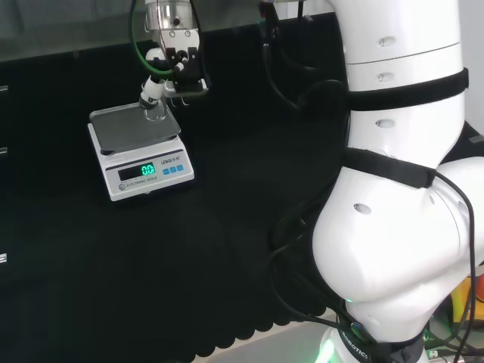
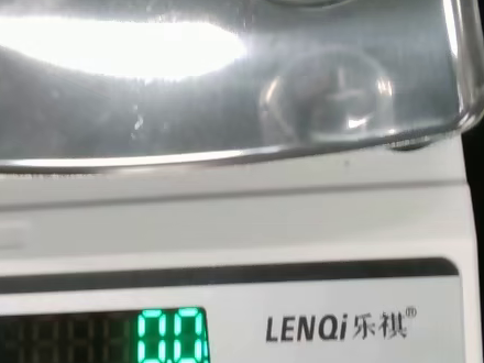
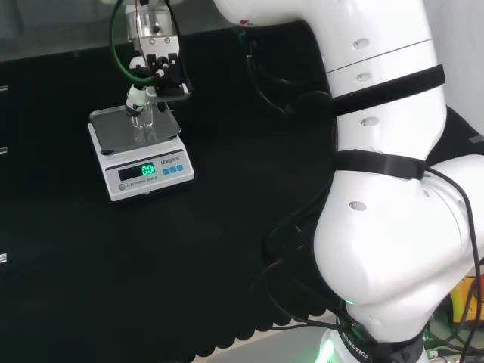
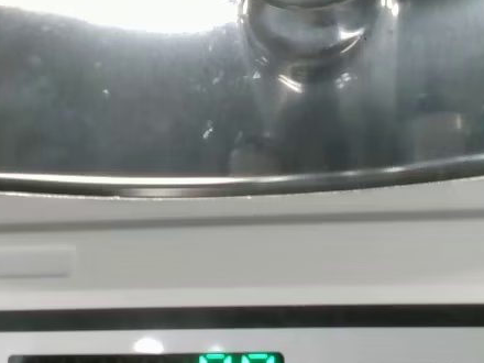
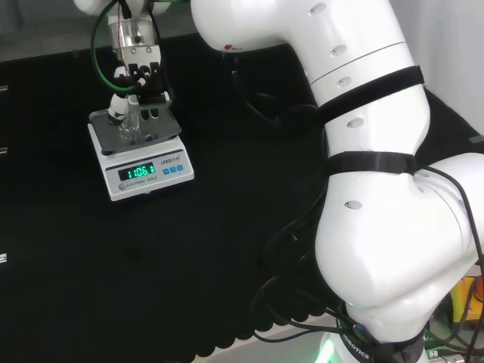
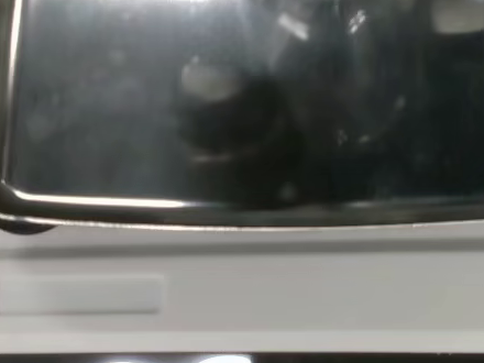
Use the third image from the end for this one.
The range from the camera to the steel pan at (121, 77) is 0.19 meters.
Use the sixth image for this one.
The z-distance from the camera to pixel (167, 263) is 0.16 meters.
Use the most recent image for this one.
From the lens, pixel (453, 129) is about 0.14 meters away.
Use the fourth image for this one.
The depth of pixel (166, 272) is 0.18 meters.
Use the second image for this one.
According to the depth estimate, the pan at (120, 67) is 0.22 meters from the camera.
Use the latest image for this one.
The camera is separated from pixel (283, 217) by 0.14 meters.
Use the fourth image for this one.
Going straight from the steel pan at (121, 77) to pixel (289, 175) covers 0.06 meters.
